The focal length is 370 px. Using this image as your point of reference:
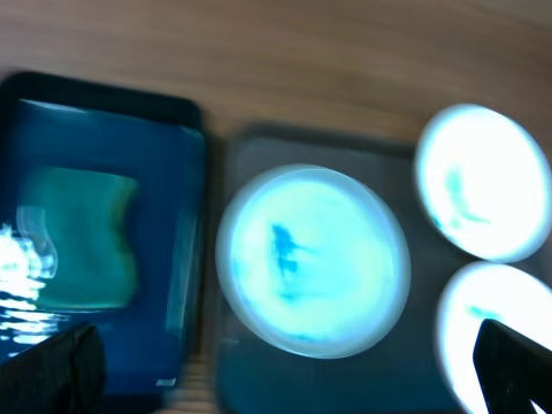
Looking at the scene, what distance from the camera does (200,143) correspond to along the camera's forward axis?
0.384 m

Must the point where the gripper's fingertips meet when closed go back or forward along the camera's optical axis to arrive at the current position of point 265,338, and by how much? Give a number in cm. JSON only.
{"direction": "forward", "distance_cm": 24.6}

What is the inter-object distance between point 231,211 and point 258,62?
7.38 inches

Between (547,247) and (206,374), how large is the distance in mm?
438

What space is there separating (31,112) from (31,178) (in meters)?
0.064

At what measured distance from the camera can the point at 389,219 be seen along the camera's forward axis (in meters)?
0.411

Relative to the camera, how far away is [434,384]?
0.366m

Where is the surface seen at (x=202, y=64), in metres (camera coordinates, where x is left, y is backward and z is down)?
(0.081, -0.418, -0.158)

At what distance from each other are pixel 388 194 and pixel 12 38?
0.419m

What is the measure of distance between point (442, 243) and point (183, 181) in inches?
11.51

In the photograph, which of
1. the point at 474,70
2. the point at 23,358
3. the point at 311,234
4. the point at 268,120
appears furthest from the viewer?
the point at 474,70

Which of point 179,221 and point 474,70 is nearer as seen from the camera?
point 179,221

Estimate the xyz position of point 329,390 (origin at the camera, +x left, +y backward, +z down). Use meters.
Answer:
(-0.050, -0.341, 0.169)

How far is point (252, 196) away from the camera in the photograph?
37.9 cm

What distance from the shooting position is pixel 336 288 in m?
0.371

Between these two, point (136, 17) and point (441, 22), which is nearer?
point (136, 17)

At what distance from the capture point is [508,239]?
0.433m

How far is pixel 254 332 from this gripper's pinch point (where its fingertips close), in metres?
0.259

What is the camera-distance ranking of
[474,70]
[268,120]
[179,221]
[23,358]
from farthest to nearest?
[474,70] > [268,120] > [179,221] > [23,358]

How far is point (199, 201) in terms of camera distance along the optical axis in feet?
1.197

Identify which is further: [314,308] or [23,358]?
[314,308]

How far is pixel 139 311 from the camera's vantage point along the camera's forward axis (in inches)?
12.70

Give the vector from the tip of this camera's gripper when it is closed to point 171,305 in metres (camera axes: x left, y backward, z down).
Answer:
(0.093, -0.235, 0.052)

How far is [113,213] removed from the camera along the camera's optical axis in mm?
338

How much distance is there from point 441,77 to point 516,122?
0.426ft

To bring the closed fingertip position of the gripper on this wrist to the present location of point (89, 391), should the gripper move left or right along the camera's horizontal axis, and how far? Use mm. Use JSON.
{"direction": "left", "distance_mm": 48}

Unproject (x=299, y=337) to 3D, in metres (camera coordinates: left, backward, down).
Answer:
(-0.022, -0.348, 0.122)
